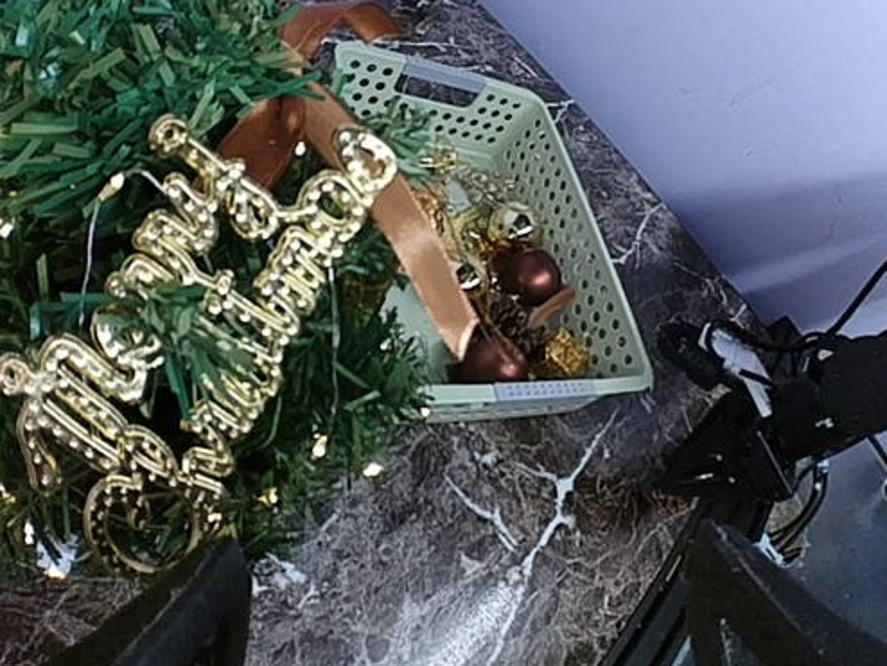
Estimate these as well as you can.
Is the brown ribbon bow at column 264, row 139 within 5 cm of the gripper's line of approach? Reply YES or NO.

NO

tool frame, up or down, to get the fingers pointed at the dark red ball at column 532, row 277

down

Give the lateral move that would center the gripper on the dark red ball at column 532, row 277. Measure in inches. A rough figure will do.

2 right

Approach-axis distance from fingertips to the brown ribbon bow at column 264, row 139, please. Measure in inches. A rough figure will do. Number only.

2

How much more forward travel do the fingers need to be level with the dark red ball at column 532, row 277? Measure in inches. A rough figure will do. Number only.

15

